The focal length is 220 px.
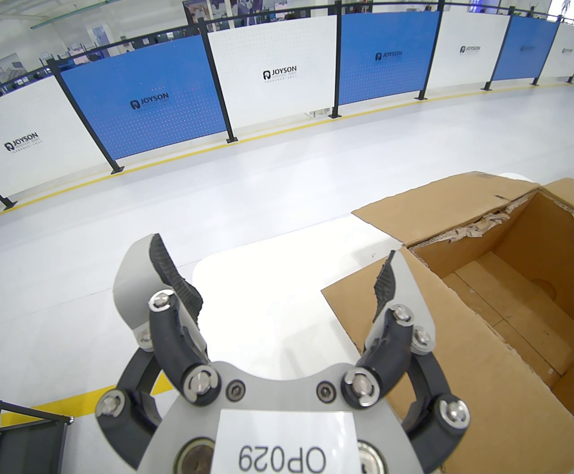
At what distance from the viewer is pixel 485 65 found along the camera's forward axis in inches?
113.22

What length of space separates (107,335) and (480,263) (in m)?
1.547

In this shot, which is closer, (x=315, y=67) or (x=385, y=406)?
(x=385, y=406)

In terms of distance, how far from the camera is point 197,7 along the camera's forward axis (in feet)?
6.570

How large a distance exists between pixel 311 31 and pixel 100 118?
94.49 inches

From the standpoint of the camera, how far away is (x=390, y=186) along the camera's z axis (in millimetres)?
1696

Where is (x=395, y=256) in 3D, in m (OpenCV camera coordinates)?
(0.063, 0.008, 0.114)

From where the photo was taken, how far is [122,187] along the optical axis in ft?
7.017

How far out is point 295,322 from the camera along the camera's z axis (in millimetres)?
380

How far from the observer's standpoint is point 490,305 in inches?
13.89

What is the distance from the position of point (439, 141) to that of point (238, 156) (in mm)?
2115

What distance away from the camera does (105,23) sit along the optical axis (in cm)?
198.8

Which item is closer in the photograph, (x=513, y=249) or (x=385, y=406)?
(x=385, y=406)

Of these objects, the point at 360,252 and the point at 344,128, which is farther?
the point at 344,128

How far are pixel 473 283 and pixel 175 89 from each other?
280.8cm

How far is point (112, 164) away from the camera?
93.34 inches

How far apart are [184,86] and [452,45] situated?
350.9cm

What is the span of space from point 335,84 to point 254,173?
170.5 centimetres

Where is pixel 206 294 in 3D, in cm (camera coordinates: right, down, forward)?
(-14.4, 10.6, 43.3)

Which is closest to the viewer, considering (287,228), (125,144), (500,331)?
(500,331)

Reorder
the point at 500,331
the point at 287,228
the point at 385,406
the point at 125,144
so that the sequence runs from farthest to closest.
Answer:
1. the point at 125,144
2. the point at 287,228
3. the point at 500,331
4. the point at 385,406

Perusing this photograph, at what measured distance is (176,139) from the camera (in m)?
2.442

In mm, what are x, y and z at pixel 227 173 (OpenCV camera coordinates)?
(-488, -661, 2073)
